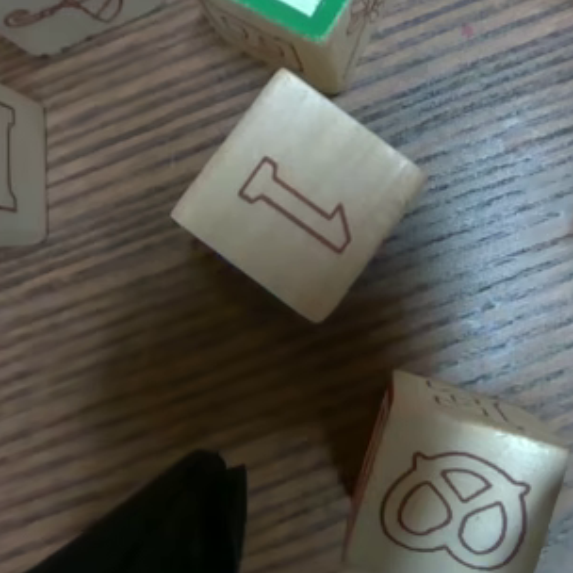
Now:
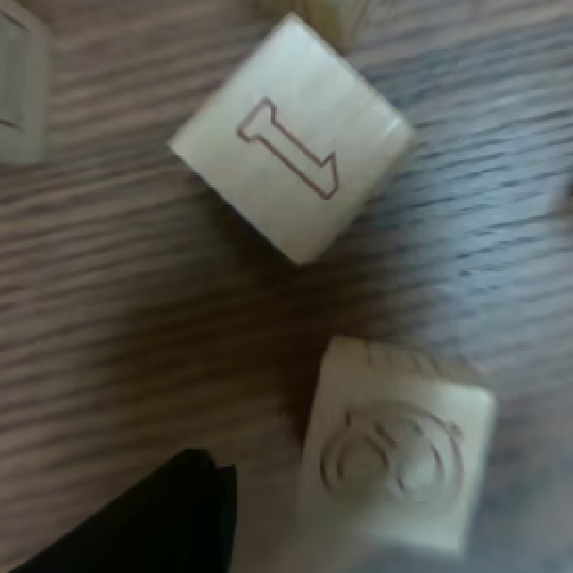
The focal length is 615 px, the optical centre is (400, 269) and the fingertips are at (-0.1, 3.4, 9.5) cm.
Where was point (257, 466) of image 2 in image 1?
[296, 528]
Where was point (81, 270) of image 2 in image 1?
[94, 346]
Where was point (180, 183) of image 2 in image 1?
[185, 247]
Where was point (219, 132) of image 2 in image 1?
[221, 197]
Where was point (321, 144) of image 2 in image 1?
[327, 196]
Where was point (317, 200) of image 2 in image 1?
[329, 255]
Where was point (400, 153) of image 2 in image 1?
[410, 195]
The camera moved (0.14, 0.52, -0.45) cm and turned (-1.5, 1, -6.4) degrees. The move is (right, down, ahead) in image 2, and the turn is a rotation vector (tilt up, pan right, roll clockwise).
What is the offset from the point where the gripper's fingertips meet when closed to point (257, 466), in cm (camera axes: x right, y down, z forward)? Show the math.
Match in image 1: (296, 528)
Lens distortion: small
Without the rotation = (296, 528) rotated by (1.5, -1, 6.4) degrees = (259, 496)
Disparity in y = 496 - 466 = 30 px
Pixels from centre = 496 - 269 = 227 px
Depth = (focal length × move down - pixels from centre × move ahead) / disparity = (615 × 0.52 - 227 × (-0.45)) / 30 = (319.8 - (-102.15)) / 30 = 421.95 / 30 = 14.1 cm
Right of the camera = (x - centre x) × depth / focal length = (257 - 400) × 14.1 / 615 = -3.3 cm
Down from the camera = (y - centre y) × depth / focal length = (466 - 269) × 14.1 / 615 = 4.5 cm
Offset = (right, down, depth) - fingertips = (-3.3, 4.5, 14.1) - (-0.1, 3.4, 9.5) = (-3.2, 1.1, 4.6) cm
Between the fingers? no
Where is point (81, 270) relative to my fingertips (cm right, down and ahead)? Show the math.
Match in image 1: (94, 346)
Lens distortion: small
Without the rotation = (94, 346) rotated by (1.5, -1, 6.4) degrees = (75, 295)
Disparity in y = 295 - 270 = 25 px
Pixels from centre = 295 - 269 = 26 px
Depth = (focal length × move down - pixels from centre × move ahead) / disparity = (615 × 0.52 - 26 × (-0.45)) / 25 = (319.8 - (-11.7)) / 25 = 331.5 / 25 = 13.3 cm
Right of the camera = (x - centre x) × depth / focal length = (81 - 400) × 13.3 / 615 = -6.9 cm
Down from the camera = (y - centre y) × depth / focal length = (270 - 269) × 13.3 / 615 = 0.0 cm
Offset = (right, down, depth) - fingertips = (-6.9, 0.0, 13.3) - (-0.1, 3.4, 9.5) = (-6.8, -3.4, 3.8) cm
Between the fingers? no
